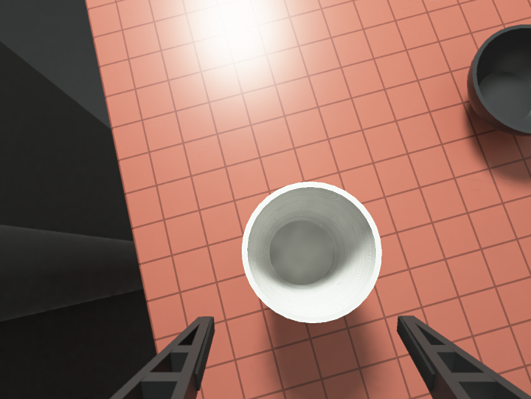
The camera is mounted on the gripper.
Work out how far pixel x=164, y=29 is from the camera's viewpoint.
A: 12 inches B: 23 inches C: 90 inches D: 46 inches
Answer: A
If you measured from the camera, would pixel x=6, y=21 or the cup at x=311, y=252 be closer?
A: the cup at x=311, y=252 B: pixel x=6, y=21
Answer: A
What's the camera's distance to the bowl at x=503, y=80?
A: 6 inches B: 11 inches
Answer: B
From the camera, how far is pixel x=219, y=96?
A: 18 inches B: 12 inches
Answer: B
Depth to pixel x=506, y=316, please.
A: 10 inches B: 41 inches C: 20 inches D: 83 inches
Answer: A
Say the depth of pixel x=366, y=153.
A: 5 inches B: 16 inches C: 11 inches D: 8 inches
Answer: C
